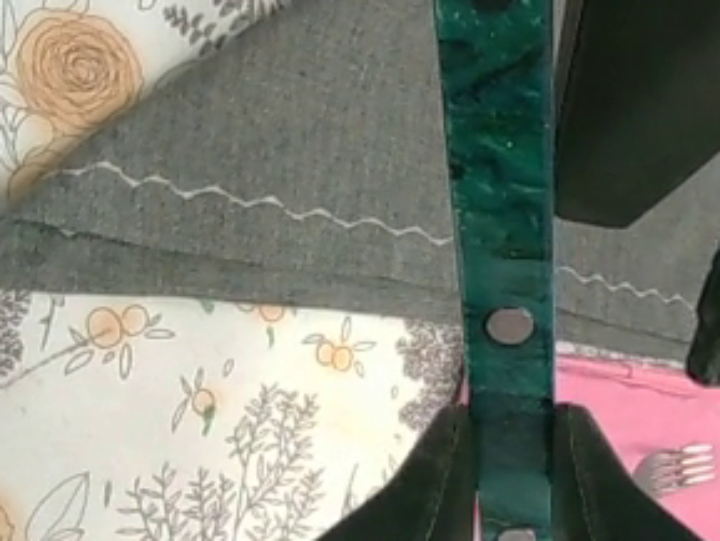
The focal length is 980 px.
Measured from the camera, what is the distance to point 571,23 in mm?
117

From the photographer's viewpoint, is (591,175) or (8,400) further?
(8,400)

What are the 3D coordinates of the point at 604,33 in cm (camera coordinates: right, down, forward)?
(2.9, -2.8, 11.5)

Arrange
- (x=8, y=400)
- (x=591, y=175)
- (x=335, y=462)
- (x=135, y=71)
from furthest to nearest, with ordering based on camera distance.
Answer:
(x=335, y=462) > (x=135, y=71) > (x=8, y=400) > (x=591, y=175)

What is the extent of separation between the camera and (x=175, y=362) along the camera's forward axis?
0.34 metres

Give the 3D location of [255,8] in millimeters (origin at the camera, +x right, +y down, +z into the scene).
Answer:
(-36, -94, 366)

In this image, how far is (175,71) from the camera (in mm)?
346

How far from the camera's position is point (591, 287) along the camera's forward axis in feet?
1.51

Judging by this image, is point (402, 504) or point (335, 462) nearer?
point (402, 504)

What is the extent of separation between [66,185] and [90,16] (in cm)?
6.1

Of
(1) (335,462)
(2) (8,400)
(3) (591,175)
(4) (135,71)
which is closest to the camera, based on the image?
(3) (591,175)

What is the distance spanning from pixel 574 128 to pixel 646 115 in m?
0.01

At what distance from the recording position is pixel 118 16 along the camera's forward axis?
0.34m

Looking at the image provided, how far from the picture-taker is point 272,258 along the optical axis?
358 mm

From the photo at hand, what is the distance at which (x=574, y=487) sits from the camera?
0.11 meters

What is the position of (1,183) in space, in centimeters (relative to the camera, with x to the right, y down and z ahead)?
(-10.4, -2.5, 31.1)

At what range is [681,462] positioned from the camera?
49.2 cm

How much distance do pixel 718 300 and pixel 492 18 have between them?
38mm

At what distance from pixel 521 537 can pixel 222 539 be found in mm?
212

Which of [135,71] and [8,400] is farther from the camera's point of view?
[135,71]

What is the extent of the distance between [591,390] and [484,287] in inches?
13.32

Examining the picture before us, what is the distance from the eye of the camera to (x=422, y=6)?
40.6cm
